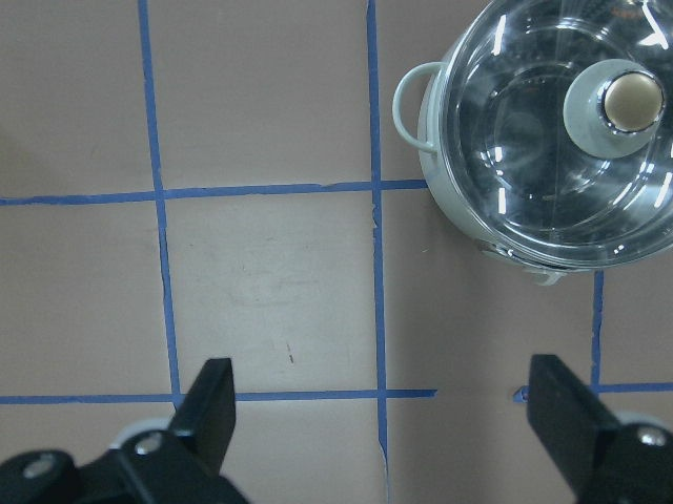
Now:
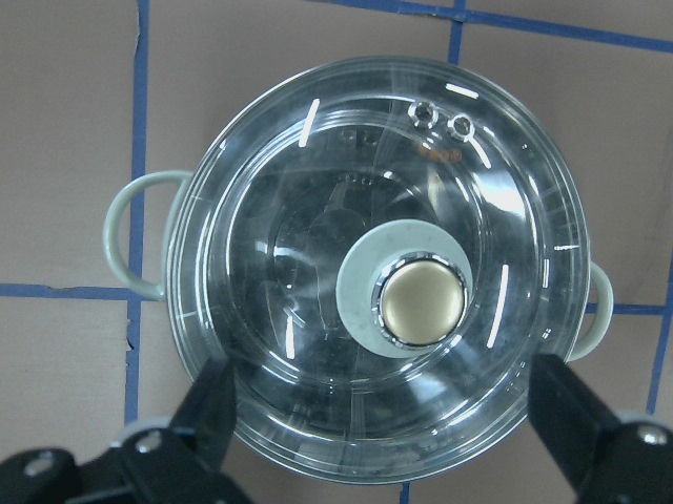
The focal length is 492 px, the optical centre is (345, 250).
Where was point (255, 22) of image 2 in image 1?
out of view
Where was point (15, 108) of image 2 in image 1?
[292, 61]
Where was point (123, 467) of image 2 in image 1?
on the gripper
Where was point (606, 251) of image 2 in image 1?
out of view
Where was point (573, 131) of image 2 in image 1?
out of view
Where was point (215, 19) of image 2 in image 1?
out of view
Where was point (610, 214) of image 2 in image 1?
out of view
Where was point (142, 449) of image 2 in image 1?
on the gripper
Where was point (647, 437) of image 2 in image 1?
on the gripper
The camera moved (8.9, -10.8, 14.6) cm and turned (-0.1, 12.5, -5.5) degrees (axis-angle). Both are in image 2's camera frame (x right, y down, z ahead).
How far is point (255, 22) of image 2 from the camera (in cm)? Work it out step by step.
In image 1: out of view, so can't triangulate
Estimated depth ≈ 37.0 cm
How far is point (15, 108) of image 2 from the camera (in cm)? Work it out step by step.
In image 1: (292, 61)
Lens distortion: small
Corrected for the turn = (292, 61) rotated by (0.1, -12.5, 5.5) degrees = (199, 42)
Parallax in x = 199 - 15 = 184 px
Pixels from centre = 199 - 345 = -146 px
Depth = (focal length · move right - pixels from centre · move ahead) / parallax = (492 · 8.9 - (-146) · 14.6) / 184 = (4378.8 - (-2131.6)) / 184 = 6510.4 / 184 = 35.4 cm
